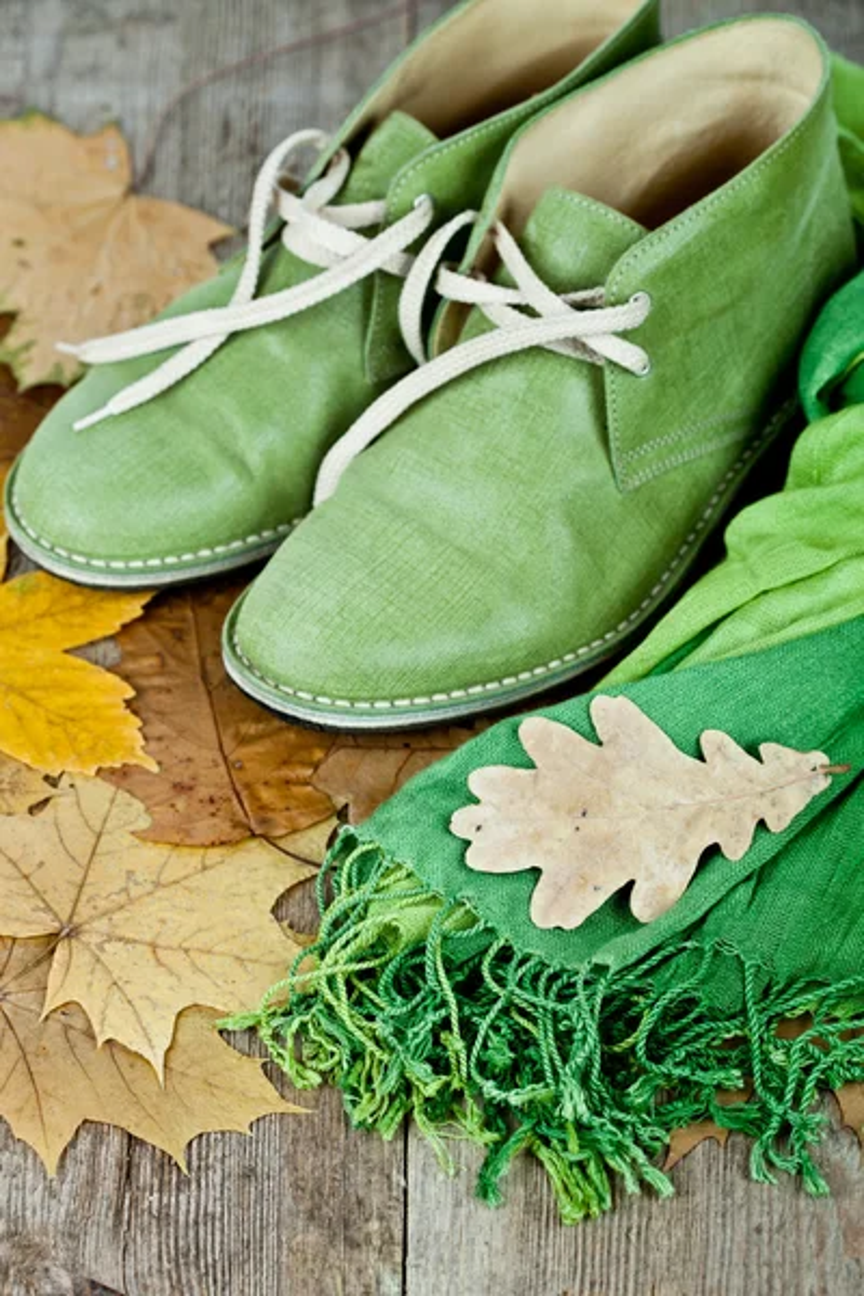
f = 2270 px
how wide the green suede boot seen at x=569, y=394 is?
1) 28.5cm 2) 18.5cm 3) 12.0cm 4) 44.0cm

3

length the dried oak leaf seen at x=625, y=811 please
1) 4.7cm 2) 10.9cm 3) 7.2cm 4) 3.1cm

2

What's the distance from my viewpoint to the boot tongue seen at x=556, y=253?
1) 21.3cm 2) 69.9cm 3) 11.8cm 4) 38.6cm

2

From where this photo was taken, how far away is the dried oak leaf seen at x=625, y=811?
1) 92.5cm 2) 134.5cm 3) 63.6cm

3

Quick check: width of the dried oak leaf seen at x=625, y=811?
1) 6.3cm 2) 13.1cm

1

Estimate how far from the lens the green suede boot seen at x=569, y=394 is.
1) 48.1cm 2) 33.0cm 3) 70.1cm

3

